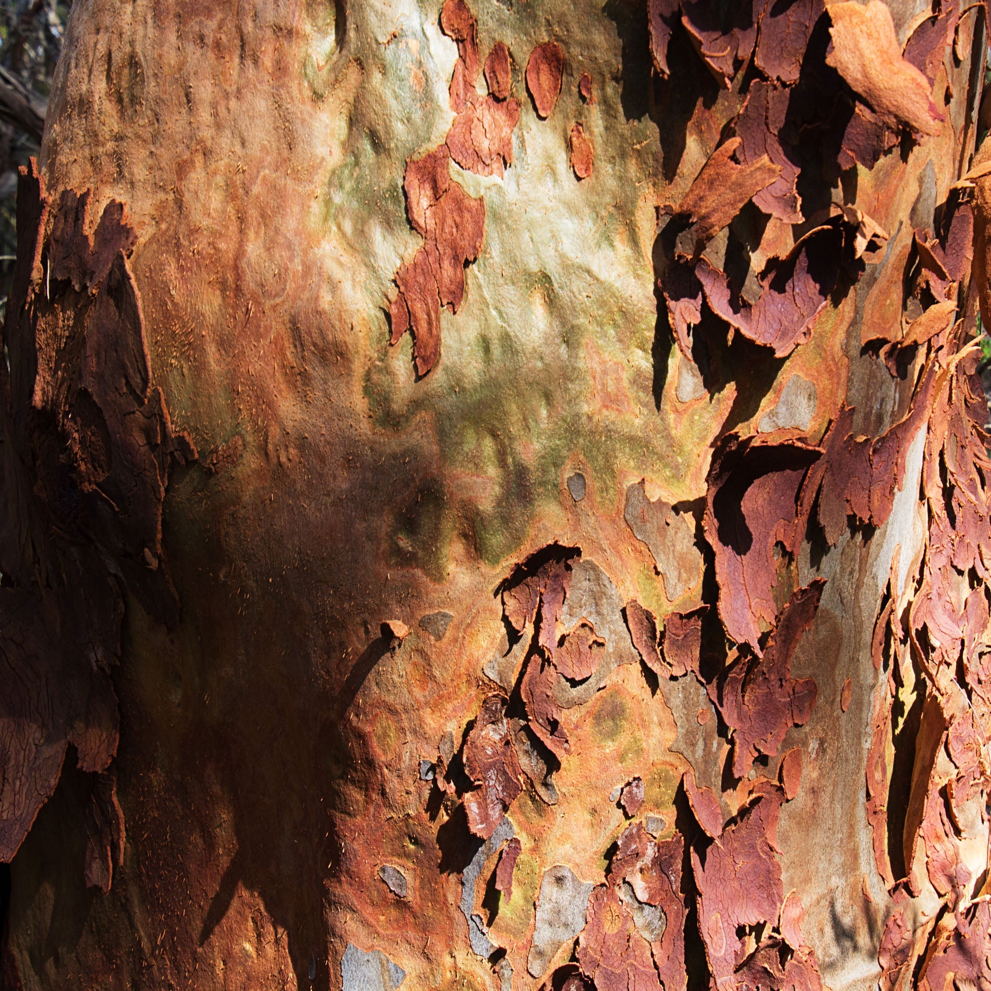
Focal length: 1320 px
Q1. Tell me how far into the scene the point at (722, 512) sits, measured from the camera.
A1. 75.7 centimeters

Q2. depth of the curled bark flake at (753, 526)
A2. 76.4 centimeters

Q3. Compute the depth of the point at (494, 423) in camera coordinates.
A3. 72.8 centimeters

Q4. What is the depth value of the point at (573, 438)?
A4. 73.4 centimeters

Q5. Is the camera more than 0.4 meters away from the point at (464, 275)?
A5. Yes

